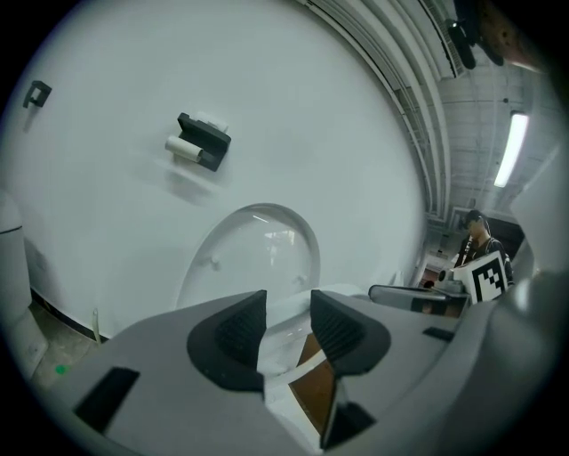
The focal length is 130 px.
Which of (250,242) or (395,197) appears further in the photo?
(395,197)

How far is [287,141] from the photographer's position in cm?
49.1

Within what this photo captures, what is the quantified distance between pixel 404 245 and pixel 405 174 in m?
1.002

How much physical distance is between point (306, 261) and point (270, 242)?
5.23 inches

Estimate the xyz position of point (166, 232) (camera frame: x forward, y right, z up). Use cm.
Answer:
(35.4, -39.1, -1.6)

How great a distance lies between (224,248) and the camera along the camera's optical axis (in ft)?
0.877

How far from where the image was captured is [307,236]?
0.384m

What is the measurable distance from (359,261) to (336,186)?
2.044 feet

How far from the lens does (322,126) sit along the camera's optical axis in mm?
554

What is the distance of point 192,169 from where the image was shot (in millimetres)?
360

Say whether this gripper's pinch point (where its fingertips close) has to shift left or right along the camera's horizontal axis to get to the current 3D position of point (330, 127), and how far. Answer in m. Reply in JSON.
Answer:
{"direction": "right", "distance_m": 0.216}

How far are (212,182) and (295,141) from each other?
368mm

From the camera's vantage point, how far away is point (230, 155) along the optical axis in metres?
0.407

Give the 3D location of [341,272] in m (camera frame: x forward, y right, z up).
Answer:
(0.846, 0.375, -0.310)

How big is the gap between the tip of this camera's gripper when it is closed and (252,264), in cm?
21.8

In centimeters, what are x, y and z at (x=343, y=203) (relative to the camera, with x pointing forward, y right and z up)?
(71.6, 32.1, 13.3)

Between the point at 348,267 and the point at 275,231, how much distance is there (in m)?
0.765

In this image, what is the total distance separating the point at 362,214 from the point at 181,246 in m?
0.981

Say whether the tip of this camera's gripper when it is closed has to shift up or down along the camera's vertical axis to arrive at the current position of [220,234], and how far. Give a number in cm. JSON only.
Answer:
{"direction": "up", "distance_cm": 3.8}

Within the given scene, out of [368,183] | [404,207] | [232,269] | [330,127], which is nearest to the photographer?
[232,269]

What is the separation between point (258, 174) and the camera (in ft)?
1.530

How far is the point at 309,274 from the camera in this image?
0.392 m

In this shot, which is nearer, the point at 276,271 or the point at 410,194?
the point at 276,271

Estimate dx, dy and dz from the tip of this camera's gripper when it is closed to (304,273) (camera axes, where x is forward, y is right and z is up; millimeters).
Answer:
(280, 46, -87)

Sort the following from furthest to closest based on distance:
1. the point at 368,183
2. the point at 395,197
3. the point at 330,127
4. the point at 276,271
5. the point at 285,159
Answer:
the point at 395,197 → the point at 368,183 → the point at 330,127 → the point at 285,159 → the point at 276,271

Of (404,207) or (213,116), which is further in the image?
(404,207)

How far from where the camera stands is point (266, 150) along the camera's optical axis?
0.460 meters
